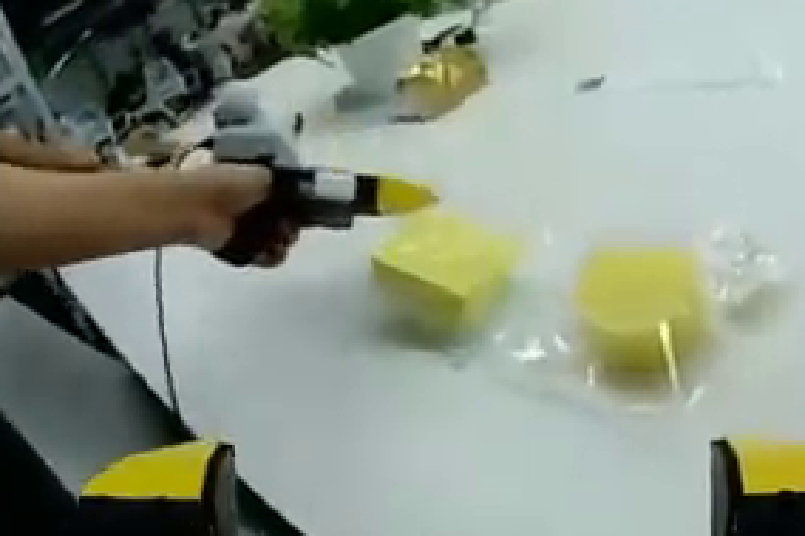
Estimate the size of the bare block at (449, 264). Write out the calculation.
Actual span ≈ 8.6 cm
Edge pixels: (407, 307), (487, 226)
Apparent span = sqrt((487 - 407)^2 + (307 - 226)^2) = 114 px
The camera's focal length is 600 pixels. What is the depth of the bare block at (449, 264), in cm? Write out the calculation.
Depth = focal length * actual span / apparent span = 600 * 8.6 / 114 = 45.3 cm
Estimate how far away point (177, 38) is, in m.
4.97
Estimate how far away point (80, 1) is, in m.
4.50
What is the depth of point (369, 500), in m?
0.32
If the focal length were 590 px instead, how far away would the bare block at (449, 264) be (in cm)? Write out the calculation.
Depth = focal length * actual span / apparent span = 590 * 8.6 / 114 = 44.5 cm
